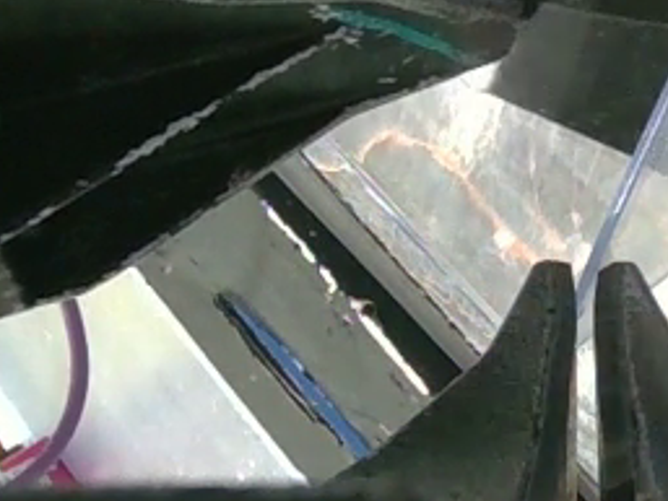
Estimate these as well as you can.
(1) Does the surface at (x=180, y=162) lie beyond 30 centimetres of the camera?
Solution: nope
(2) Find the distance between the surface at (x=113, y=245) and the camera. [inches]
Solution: 6.1 inches
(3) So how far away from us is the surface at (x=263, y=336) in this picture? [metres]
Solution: 0.405 metres
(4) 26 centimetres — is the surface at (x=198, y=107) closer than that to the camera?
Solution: yep
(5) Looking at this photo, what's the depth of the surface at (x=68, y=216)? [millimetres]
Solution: 152 millimetres
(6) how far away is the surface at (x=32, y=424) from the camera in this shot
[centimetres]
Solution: 78.5 centimetres
